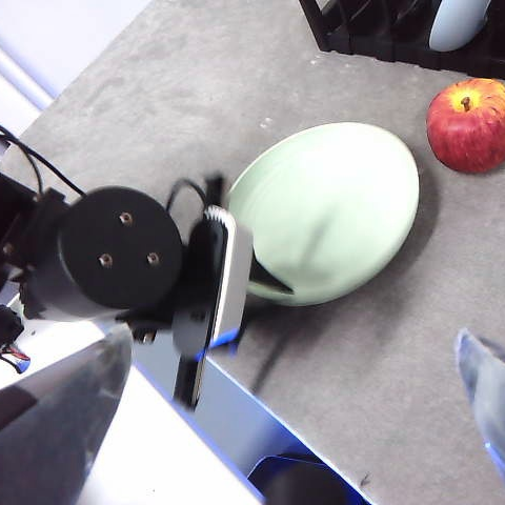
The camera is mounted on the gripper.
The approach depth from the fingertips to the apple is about 10 inches.
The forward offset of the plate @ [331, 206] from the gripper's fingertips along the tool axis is 13 inches.
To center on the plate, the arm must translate right.
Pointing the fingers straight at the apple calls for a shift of 5 inches right and 1 inch up.
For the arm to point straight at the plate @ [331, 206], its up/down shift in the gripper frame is 2 inches down.
